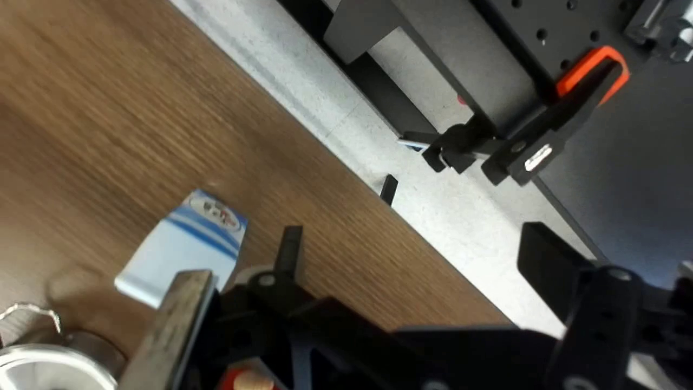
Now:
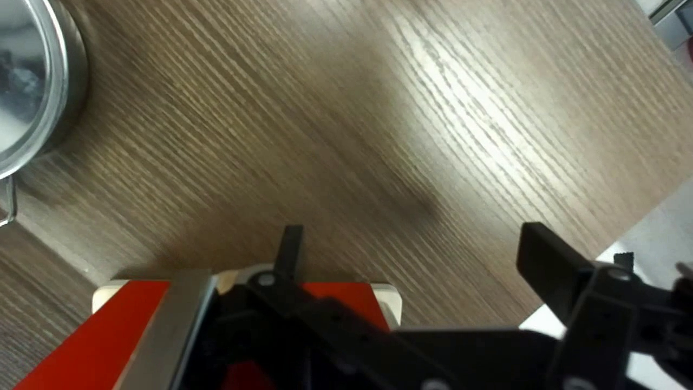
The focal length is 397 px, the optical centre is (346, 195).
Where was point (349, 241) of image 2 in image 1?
out of view
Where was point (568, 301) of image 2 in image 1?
on the gripper
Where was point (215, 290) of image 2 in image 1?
on the gripper
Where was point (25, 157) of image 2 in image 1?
out of view
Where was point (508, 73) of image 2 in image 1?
hidden
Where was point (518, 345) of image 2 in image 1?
on the gripper
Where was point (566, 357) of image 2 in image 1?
on the gripper
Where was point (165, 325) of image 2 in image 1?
on the gripper
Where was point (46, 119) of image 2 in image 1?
out of view
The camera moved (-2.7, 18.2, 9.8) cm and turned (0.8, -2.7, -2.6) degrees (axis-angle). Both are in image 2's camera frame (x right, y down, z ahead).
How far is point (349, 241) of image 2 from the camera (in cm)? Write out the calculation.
In image 1: out of view, so can't triangulate
Depth ~ 20.7 cm
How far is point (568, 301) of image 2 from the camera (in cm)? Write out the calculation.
In image 1: it moves with the camera, so can't triangulate
Depth ~ 12.9 cm
